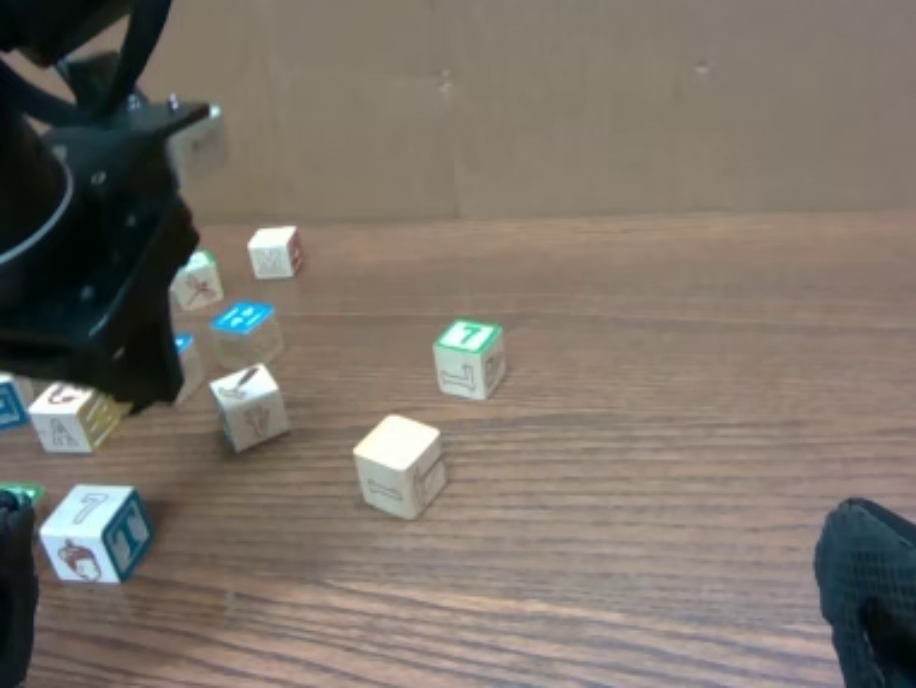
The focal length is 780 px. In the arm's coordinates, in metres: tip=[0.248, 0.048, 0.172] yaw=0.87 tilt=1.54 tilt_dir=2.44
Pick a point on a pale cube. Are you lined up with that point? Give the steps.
Pale cube: at (397, 455)
Spot straight below the gripper: below the picture
Gap right in the picture ≈ -0.042 m
Gap up in the picture ≈ 0.200 m
Picture right, in the arm's axes = (cos(yaw), sin(yaw)) = (cos(0.87), sin(0.87)) = (0.645, 0.764)
Picture up, in the arm's axes = (-sin(yaw), cos(yaw)) = (-0.764, 0.645)
Move = gap right × picture right + gap up × picture up = -0.042 × (0.645, 0.764) + 0.200 × (-0.764, 0.645) = (-0.180, 0.097) m
Goal = tip + move = (0.248, 0.048) + (-0.180, 0.097) = (0.068, 0.145) m
Distance to move = √((-0.180)² + 0.097²) = 0.204 m
Lined up (within 0.02 m)? 0.204 ≥ 0.02, so no
